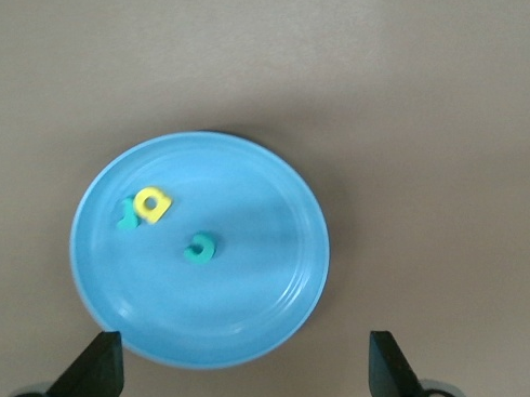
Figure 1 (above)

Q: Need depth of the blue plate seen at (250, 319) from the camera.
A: approximately 36.4 cm
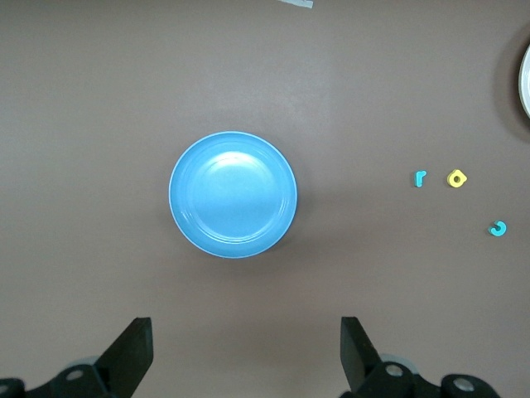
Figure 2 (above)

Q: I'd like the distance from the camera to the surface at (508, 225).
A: approximately 53.2 cm
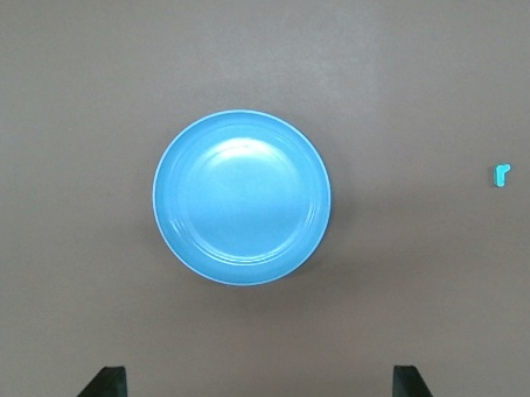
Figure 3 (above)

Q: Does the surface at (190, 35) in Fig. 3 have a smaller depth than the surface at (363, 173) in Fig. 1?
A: no
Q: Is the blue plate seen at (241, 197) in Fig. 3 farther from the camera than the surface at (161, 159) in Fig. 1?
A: yes
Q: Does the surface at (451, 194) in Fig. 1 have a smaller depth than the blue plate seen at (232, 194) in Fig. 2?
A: yes
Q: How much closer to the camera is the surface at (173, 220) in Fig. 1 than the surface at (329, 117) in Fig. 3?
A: 17.3 cm
